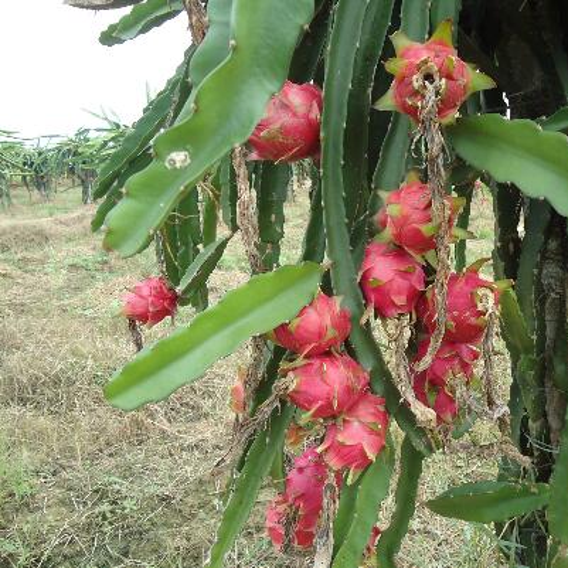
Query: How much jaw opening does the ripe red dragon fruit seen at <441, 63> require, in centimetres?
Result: Somewhere near 9.7cm.
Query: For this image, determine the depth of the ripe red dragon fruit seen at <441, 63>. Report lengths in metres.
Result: I'd estimate 1.163m.
